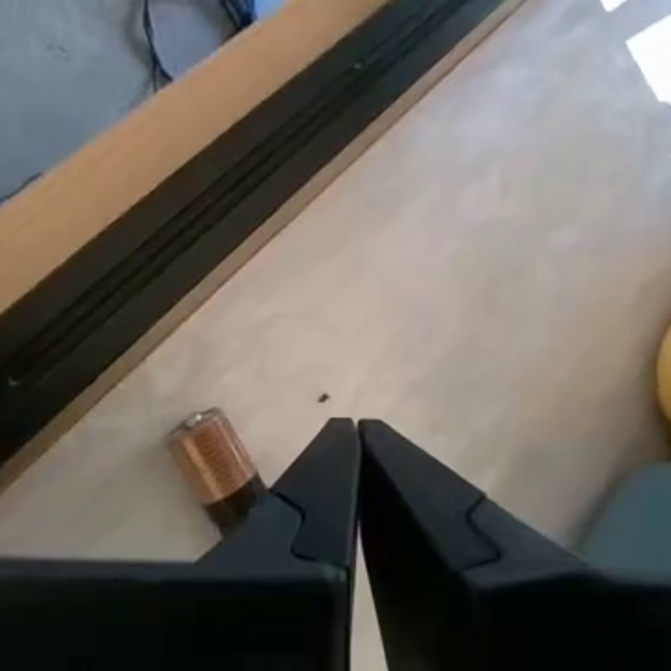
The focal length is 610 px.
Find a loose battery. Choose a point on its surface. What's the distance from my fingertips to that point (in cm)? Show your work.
Where the fingertips would meet: pixel (337, 447), depth: about 11.0 cm
Loose battery: pixel (215, 463), depth: about 12.8 cm
Forward = object depth - fingertip depth = 12.8 - 11.0 = 1.8 cm
Right of the fingertips: about -2.4 cm
Down from the fingertips: about 0.7 cm
Straight-line distance = sqrt(forward^2 + right^2 + down^2) = sqrt(1.8^2 + (-2.4)^2 + 0.7^2) = 3.1 cm
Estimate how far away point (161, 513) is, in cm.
13.0
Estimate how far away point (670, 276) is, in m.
0.221
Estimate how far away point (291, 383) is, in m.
0.147
